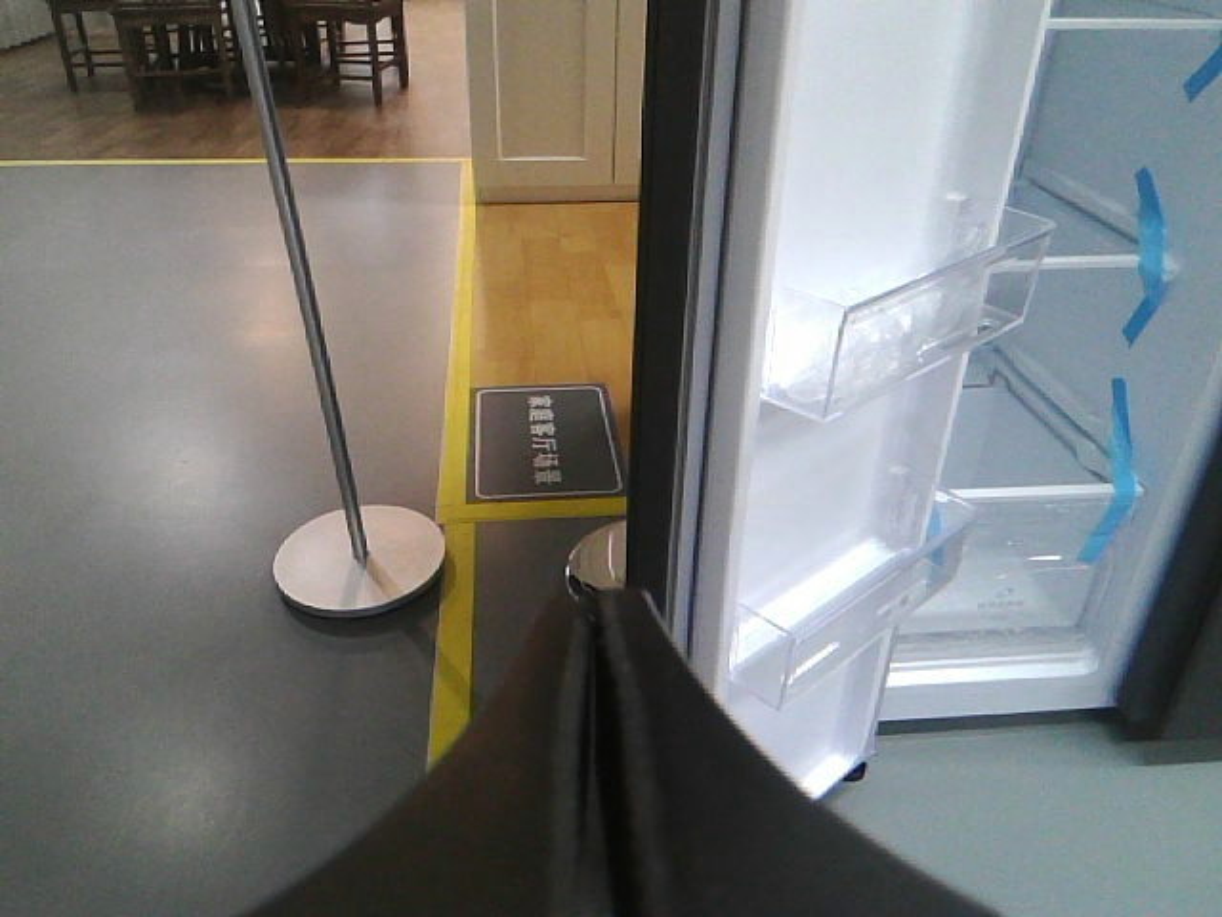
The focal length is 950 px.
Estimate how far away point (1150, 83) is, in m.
1.123
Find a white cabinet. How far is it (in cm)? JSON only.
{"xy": [554, 96], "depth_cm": 324.8}
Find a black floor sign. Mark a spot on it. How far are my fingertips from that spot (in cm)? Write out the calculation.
Where the fingertips would meet: at (593, 656), depth ≈ 12.0 cm
Black floor sign: at (547, 444), depth ≈ 195.6 cm
Ahead = object depth - fingertip depth = 195.6 - 12.0 = 183.6 cm
Right of the fingertips ≈ -9.2 cm
Down from the fingertips ≈ 2.0 cm
Distance = sqrt(ahead^2 + right^2 + down^2) = sqrt(183.6^2 + (-9.2)^2 + 2.0^2) = 183.8 cm
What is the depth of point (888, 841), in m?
1.152
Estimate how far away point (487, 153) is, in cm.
331.3
